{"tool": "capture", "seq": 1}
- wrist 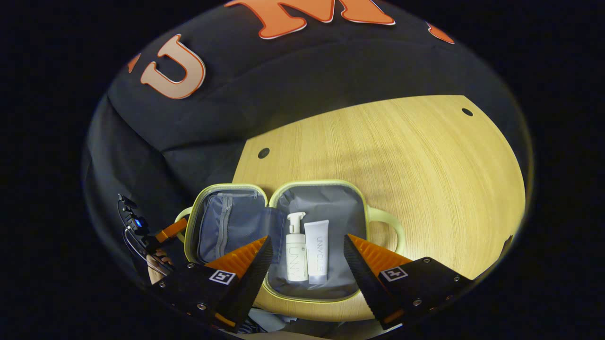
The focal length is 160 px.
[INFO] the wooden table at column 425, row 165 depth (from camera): 0.314 metres.
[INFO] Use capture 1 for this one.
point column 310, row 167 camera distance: 0.461 metres.
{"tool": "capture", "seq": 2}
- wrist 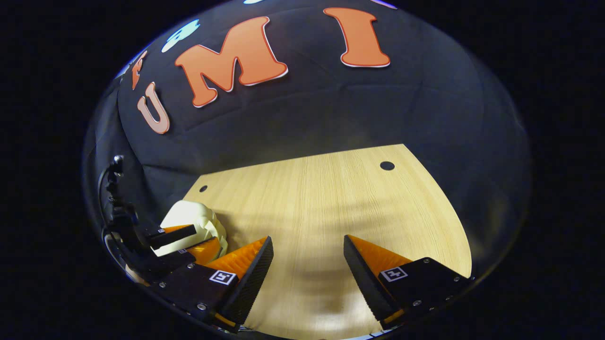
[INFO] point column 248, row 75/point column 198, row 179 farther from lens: Point column 198, row 179.
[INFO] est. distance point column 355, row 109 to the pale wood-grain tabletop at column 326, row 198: 0.349 metres.
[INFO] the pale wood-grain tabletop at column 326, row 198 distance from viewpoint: 0.468 metres.
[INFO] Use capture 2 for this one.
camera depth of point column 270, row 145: 0.582 metres.
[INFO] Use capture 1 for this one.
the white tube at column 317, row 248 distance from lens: 0.283 metres.
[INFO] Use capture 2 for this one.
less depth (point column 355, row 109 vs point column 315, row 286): Point column 315, row 286.
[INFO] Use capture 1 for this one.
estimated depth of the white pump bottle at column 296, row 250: 0.285 metres.
